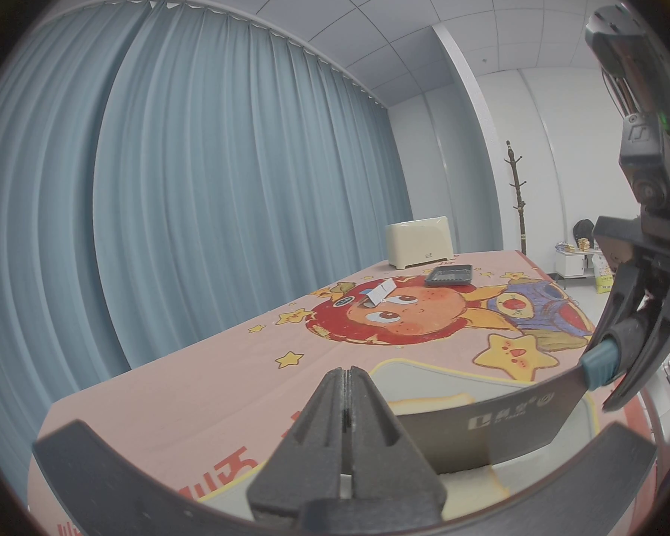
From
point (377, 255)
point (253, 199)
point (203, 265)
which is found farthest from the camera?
point (377, 255)

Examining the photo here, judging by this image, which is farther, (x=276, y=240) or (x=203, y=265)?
(x=276, y=240)

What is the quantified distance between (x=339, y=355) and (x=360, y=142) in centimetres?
217.1

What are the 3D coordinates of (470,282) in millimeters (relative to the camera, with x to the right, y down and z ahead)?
(290, 30, 367)

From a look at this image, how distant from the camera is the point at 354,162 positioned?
1.727 meters

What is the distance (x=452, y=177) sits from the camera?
225.8 centimetres

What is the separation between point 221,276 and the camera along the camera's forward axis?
2.723 ft

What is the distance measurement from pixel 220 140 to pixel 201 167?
0.202 meters

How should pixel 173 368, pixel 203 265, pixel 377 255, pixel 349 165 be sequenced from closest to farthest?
pixel 173 368, pixel 203 265, pixel 349 165, pixel 377 255

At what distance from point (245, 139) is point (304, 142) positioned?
1.539 feet

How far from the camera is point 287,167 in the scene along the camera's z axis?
114.1cm

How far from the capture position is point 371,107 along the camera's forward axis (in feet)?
7.090

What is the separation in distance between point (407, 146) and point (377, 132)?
64.2 centimetres

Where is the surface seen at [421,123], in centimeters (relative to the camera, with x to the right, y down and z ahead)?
(123.5, -210.2, 229.3)

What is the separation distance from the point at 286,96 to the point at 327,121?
17.34 inches

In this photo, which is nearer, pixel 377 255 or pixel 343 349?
pixel 343 349

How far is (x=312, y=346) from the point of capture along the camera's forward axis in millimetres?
263

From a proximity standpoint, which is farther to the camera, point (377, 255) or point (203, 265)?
point (377, 255)

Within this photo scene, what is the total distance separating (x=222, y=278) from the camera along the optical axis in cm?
83.4

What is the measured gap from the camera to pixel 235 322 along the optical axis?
859 mm

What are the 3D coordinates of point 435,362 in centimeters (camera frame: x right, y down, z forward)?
(10.3, 9.7, 17.3)

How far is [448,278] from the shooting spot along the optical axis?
392mm

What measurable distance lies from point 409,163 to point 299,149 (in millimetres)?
2034
